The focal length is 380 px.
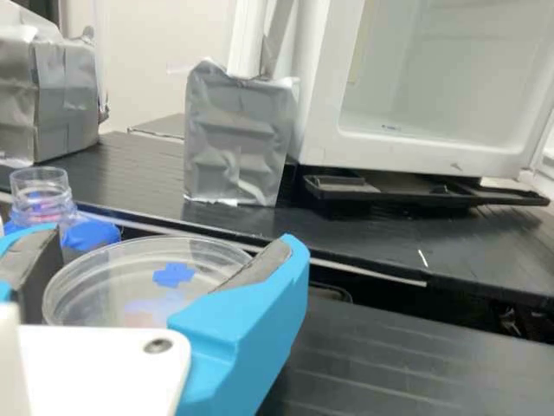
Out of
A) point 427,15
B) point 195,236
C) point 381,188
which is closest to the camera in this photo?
point 195,236

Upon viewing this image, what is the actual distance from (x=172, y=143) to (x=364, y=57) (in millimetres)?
361

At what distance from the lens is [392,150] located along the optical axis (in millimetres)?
405

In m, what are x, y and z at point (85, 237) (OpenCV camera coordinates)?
(-0.134, 0.020, 0.262)

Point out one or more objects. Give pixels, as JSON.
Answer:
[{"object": "lid", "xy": [121, 280]}]

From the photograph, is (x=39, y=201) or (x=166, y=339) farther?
(x=39, y=201)

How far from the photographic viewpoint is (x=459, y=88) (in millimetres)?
568

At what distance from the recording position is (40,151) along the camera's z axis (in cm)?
38.7

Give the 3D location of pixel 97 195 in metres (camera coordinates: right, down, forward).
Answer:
(-0.164, -0.011, 0.340)

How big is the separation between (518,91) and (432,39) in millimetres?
194

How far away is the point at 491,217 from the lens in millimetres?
437

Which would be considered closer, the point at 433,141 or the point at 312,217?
the point at 312,217

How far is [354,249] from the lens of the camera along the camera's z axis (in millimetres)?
306

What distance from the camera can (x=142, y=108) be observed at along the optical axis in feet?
3.182

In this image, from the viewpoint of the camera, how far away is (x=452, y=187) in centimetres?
48.0

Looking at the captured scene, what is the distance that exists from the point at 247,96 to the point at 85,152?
241 millimetres

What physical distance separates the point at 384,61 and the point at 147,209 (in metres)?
0.521

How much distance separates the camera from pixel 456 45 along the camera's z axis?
1.892ft
